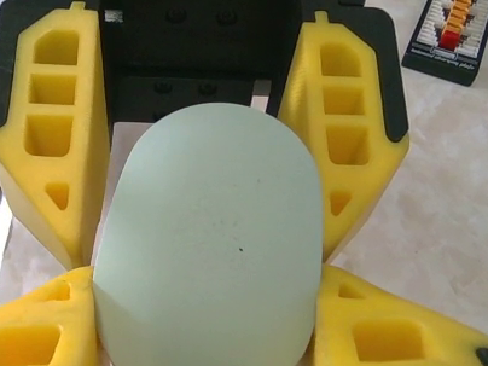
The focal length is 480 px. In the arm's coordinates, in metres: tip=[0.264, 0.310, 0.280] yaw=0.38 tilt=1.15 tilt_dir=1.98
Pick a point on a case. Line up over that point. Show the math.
Case: at (208, 249)
Where the gripper would land: (193, 300)
Gap right in the picture ≈ 0.004 m
Gap up in the picture ≈ 0.003 m
Picture right, in the arm's axes = (cos(yaw), sin(yaw)) = (cos(0.38), sin(0.38)) = (0.929, 0.371)
Picture up, in the arm's axes = (-sin(yaw), cos(yaw)) = (-0.371, 0.929)
Move = gap right × picture right + gap up × picture up = 0.004 × (0.929, 0.371) + 0.003 × (-0.371, 0.929) = (0.003, 0.004) m
Goal = tip + move = (0.264, 0.310) + (0.003, 0.004) = (0.267, 0.314) m
Distance to move = √(0.003² + 0.004²) = 0.005 m
Lined up before moving (within 0.02 m)? 0.005 < 0.02, so yes
